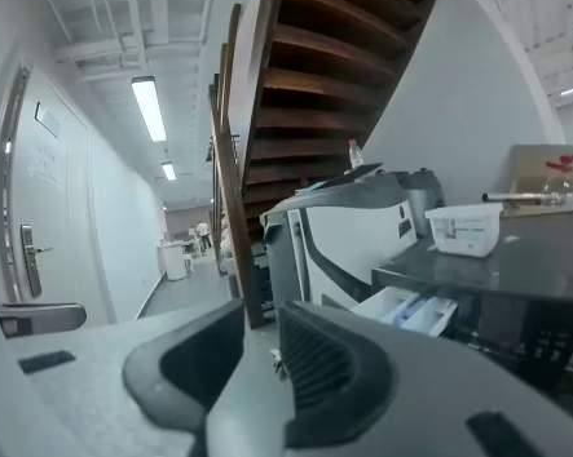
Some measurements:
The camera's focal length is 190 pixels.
### i need the depth for the surface at (205, 100)
A. 3.41 meters
B. 0.95 meters
C. 1.80 meters
D. 6.43 meters
C.

### i need the depth for the drawer near (417, 310)
A. 0.60 meters
B. 0.32 meters
B.

### i need the depth for the surface at (256, 243)
A. 1.96 meters
B. 0.95 meters
A.

### i need the depth for the surface at (361, 125)
A. 0.77 meters
B. 1.64 meters
C. 0.17 meters
D. 0.36 meters
B.

